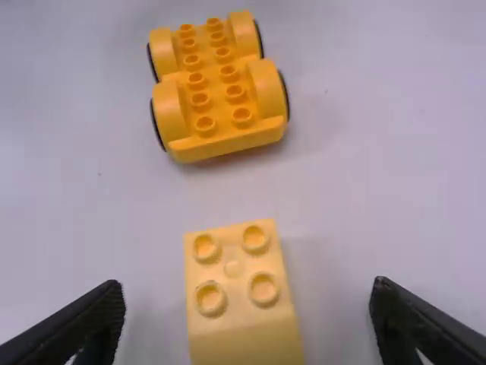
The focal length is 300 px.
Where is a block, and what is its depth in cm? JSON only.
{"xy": [241, 318], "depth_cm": 8.1}
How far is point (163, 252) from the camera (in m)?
0.121
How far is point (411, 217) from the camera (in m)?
0.117
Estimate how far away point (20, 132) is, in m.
0.173
